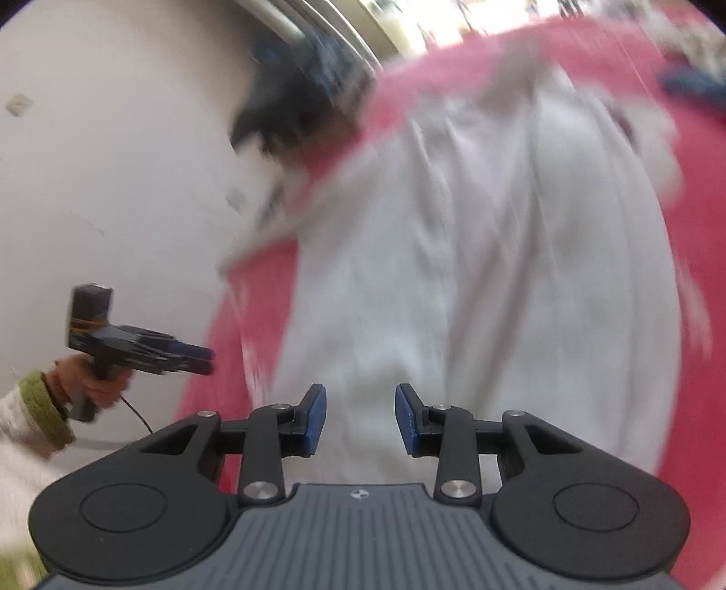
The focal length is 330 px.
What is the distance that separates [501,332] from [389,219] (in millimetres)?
203

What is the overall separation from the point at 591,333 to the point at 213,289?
52.90 inches

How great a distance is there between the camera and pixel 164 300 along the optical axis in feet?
3.75

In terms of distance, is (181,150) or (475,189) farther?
(181,150)

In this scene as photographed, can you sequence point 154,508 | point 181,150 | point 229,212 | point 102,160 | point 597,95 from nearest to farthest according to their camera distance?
point 154,508
point 597,95
point 102,160
point 181,150
point 229,212

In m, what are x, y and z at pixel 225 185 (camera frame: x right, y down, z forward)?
(-0.575, -0.533, 1.298)

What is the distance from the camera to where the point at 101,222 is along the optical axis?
36.26 inches

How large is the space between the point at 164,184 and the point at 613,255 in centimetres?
138.2

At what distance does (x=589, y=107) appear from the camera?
11.22 inches

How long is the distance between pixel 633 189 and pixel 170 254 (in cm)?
135.5

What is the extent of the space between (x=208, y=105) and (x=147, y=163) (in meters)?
0.39

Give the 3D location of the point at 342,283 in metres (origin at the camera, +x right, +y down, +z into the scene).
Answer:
(-0.021, -0.030, 0.387)

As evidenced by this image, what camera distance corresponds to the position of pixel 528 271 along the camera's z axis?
0.830ft

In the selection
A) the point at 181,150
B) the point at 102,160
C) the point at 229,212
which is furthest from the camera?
the point at 229,212

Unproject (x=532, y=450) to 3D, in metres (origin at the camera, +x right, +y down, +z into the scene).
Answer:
(0.040, 0.032, 0.066)

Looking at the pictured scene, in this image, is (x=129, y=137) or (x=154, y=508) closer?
(x=154, y=508)

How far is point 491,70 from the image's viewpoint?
428mm

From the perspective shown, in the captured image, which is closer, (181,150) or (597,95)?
(597,95)

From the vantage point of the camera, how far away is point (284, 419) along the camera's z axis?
93 millimetres

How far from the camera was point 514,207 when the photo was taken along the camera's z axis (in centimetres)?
29.1

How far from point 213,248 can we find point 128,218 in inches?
15.29

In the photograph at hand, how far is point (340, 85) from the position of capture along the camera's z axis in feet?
1.79

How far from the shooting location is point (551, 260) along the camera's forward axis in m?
0.24
